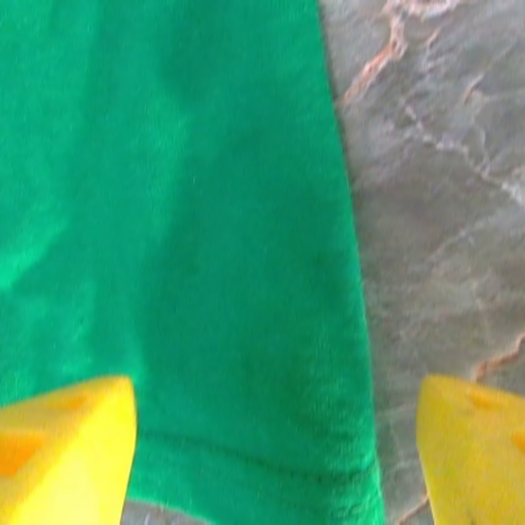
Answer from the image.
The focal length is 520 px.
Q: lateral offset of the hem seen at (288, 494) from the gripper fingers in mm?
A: Right by 3 millimeters
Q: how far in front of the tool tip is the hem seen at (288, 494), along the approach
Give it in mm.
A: 11 millimeters
